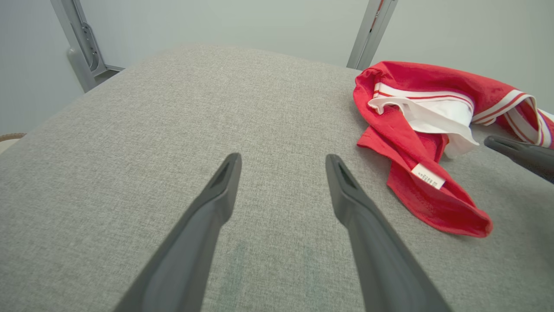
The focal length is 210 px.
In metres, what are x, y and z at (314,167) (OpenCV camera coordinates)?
(0.036, 0.018, 0.201)

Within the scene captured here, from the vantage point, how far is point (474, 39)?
585 mm

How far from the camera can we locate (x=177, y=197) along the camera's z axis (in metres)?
0.165

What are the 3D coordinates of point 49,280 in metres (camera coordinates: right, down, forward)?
(-0.143, 0.083, 0.121)

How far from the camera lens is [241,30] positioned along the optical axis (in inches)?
27.40

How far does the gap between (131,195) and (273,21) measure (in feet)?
2.209

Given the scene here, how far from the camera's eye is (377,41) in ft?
2.102

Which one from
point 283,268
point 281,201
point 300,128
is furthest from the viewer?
point 300,128

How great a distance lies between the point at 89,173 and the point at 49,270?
75 mm

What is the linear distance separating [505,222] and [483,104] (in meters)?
0.147

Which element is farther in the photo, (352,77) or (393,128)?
(352,77)

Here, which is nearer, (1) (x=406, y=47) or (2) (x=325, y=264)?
(2) (x=325, y=264)

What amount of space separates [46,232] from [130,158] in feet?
0.246

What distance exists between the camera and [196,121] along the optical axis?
0.747 ft

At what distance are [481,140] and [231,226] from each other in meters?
0.331

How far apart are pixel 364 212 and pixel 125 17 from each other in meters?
1.003

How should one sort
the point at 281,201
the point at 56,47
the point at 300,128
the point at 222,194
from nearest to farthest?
the point at 222,194
the point at 281,201
the point at 300,128
the point at 56,47

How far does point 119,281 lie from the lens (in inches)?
4.99

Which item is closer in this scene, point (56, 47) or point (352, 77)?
point (352, 77)

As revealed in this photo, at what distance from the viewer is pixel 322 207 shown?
0.174m

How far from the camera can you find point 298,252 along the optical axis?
0.150 m

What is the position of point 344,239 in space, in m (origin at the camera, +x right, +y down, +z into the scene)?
(0.051, 0.069, 0.159)

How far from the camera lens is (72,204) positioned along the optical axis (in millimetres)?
153
